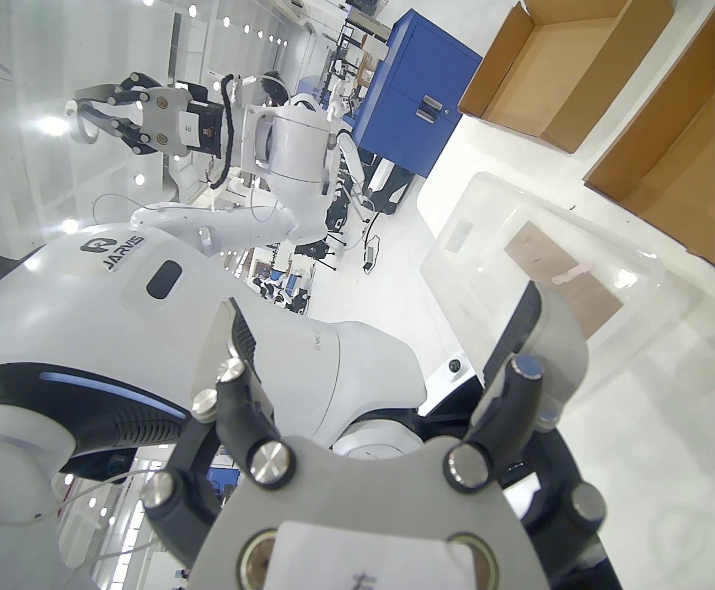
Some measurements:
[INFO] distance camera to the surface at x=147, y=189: 4560 mm
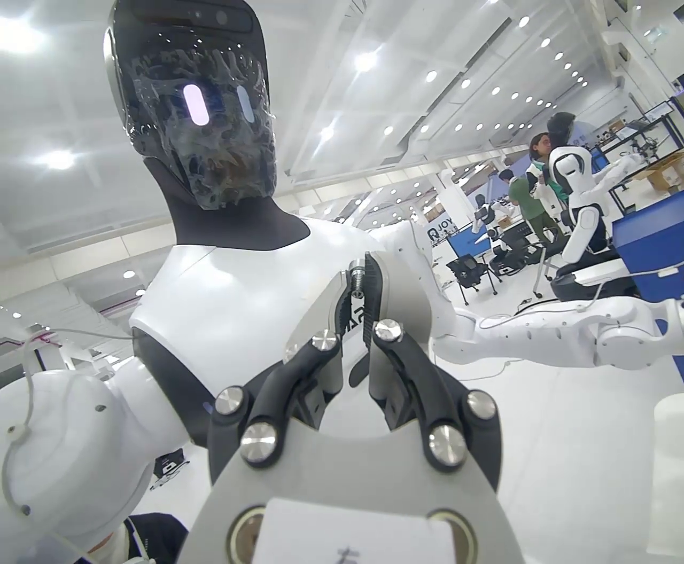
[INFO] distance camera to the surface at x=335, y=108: 3895 mm
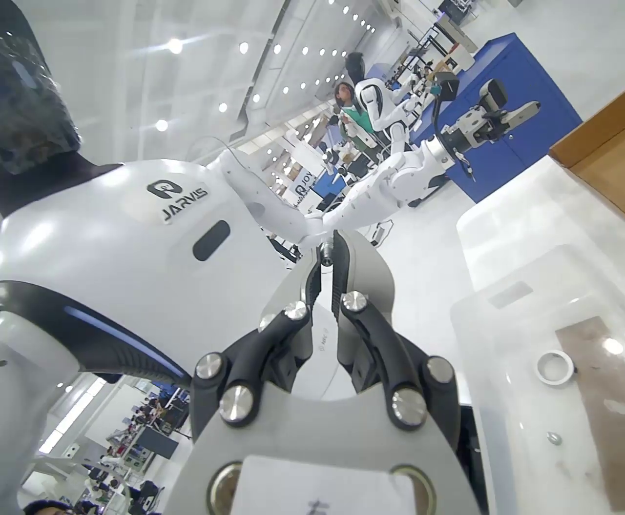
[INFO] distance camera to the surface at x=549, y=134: 1191 mm
